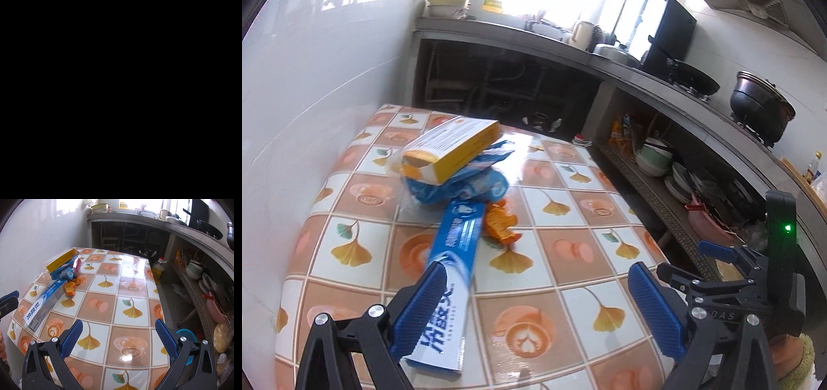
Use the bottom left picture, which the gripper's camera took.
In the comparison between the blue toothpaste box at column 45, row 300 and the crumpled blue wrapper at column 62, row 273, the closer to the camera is the blue toothpaste box.
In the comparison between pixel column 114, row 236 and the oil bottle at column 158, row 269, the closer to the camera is the oil bottle at column 158, row 269.
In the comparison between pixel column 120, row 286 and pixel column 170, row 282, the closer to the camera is pixel column 120, row 286.
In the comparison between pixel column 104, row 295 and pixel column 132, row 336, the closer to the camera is pixel column 132, row 336.
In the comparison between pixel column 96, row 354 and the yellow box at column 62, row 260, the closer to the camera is pixel column 96, row 354.
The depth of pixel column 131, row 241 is 48.8 in.
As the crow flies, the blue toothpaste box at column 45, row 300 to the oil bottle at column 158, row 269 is 41.9 in.
